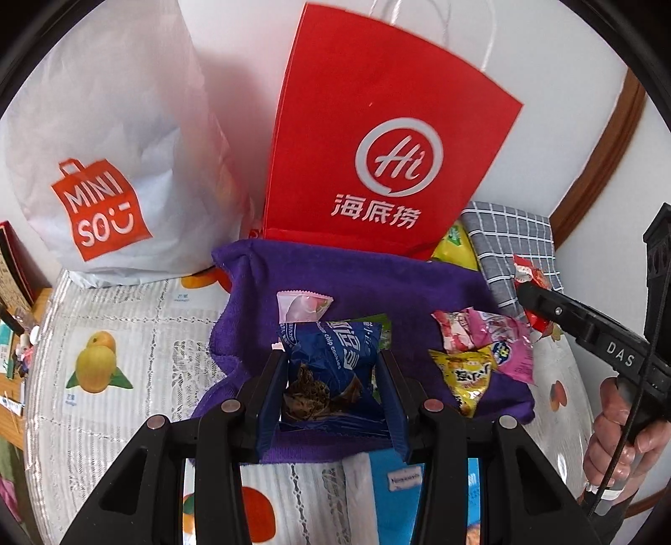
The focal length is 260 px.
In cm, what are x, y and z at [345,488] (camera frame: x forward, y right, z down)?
(16.8, 1.2, 16.3)

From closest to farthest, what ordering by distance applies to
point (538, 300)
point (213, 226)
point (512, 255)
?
point (538, 300)
point (213, 226)
point (512, 255)

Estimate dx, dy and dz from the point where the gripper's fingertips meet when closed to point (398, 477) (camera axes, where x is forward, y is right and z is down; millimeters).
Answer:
(3, 45, 88)

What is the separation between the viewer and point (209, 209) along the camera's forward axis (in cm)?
20.2

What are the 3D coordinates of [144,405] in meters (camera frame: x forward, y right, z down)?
(0.161, -0.158, 0.097)

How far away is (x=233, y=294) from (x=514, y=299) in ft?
1.24

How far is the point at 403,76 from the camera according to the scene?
14.0cm

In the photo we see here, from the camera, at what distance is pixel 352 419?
105 mm

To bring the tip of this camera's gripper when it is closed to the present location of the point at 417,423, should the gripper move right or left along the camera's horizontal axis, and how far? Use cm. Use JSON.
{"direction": "right", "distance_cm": 2.6}

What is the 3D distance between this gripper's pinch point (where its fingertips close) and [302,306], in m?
0.11

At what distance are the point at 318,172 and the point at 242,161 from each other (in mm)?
136

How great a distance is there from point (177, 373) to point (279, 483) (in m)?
0.13

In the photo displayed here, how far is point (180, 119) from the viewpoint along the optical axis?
0.12 metres

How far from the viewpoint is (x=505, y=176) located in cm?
36.3

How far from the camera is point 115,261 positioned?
6.88 inches

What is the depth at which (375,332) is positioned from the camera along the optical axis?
0.397 ft

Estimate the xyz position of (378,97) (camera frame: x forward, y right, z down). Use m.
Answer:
(0.155, 0.037, -0.149)

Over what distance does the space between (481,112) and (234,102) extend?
0.26 metres

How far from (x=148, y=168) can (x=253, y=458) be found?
0.597ft

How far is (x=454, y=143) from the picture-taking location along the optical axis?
191 millimetres

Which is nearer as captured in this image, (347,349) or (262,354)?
(347,349)

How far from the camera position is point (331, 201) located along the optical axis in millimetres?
239

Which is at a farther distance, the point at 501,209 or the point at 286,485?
the point at 501,209

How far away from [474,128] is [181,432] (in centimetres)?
29.1

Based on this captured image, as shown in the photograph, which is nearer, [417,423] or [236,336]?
[417,423]

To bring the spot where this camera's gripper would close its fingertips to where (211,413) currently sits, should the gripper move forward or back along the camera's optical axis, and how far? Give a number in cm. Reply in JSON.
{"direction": "back", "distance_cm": 6.4}

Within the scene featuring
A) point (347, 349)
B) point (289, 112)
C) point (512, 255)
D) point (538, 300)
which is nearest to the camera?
point (347, 349)
